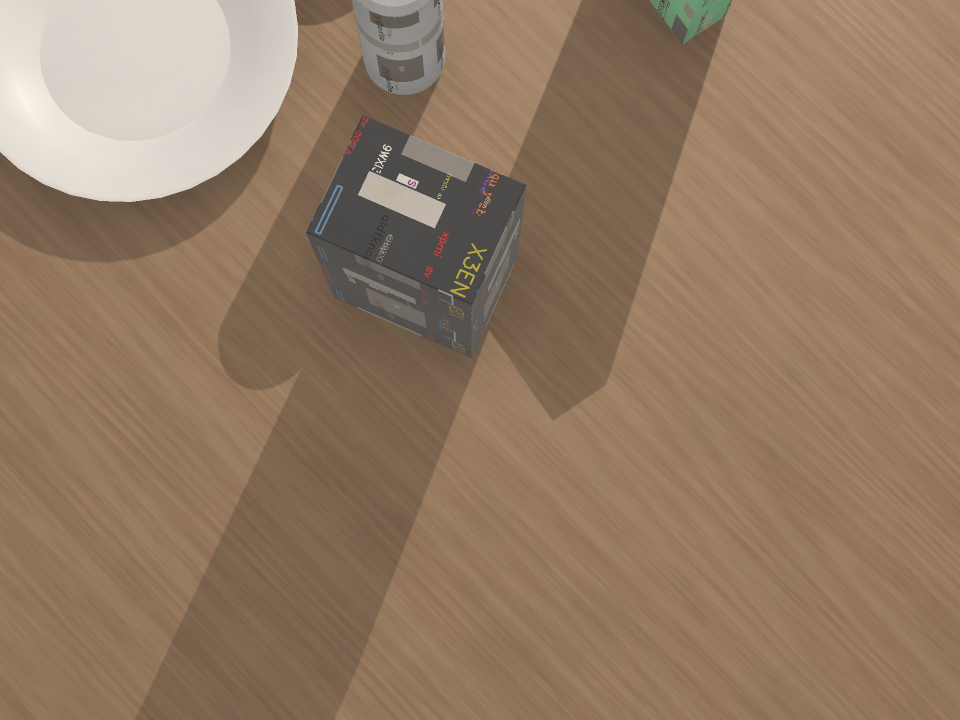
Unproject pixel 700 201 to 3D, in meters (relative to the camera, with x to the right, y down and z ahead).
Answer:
(0.142, -0.102, 0.931)

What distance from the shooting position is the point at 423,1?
814 mm

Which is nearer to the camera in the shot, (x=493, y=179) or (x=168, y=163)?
(x=493, y=179)

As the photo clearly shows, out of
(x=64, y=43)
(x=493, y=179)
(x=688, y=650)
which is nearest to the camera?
(x=493, y=179)

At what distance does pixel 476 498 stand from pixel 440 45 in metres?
0.283

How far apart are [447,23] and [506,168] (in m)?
0.107

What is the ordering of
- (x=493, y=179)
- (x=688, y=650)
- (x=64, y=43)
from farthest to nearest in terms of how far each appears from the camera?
(x=64, y=43) → (x=688, y=650) → (x=493, y=179)

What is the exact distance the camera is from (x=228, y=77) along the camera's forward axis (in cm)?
93.8

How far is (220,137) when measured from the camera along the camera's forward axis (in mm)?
922

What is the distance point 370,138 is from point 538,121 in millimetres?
200

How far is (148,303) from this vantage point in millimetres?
917

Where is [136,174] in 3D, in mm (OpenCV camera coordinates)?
(-218, -118, 916)

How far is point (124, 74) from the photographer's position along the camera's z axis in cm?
93.9

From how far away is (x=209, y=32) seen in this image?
94.5 cm

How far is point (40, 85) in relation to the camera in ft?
3.073

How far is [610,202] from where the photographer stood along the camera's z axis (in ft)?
3.053

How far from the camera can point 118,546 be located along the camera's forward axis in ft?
2.922

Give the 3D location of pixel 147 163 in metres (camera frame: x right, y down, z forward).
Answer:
(-0.213, -0.126, 0.922)

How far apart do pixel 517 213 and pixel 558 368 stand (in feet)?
0.507

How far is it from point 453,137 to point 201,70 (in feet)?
0.558

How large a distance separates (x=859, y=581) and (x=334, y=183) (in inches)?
16.02

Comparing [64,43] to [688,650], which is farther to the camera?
[64,43]

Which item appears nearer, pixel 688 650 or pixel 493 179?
pixel 493 179
